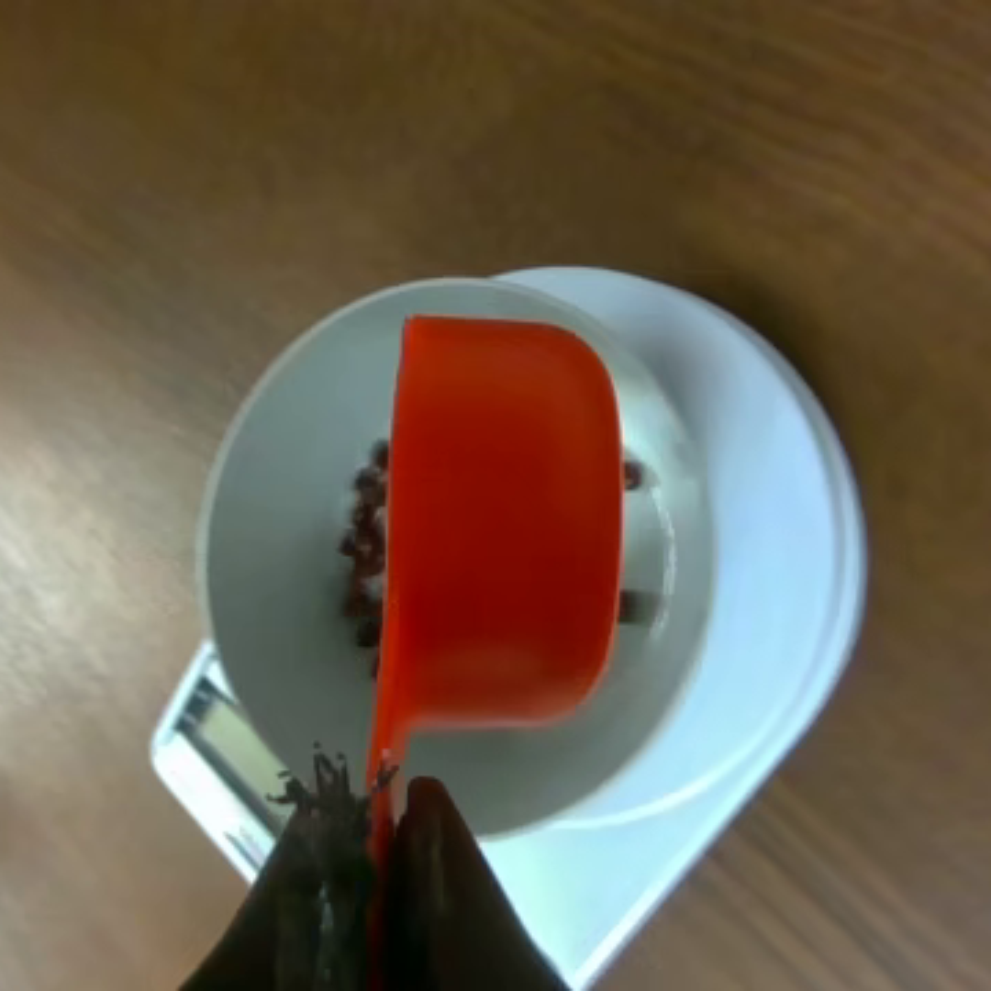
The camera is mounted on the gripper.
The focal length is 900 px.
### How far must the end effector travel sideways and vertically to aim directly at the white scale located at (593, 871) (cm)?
5.2 cm right, 11.4 cm down

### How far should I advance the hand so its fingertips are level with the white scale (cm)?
9.8 cm

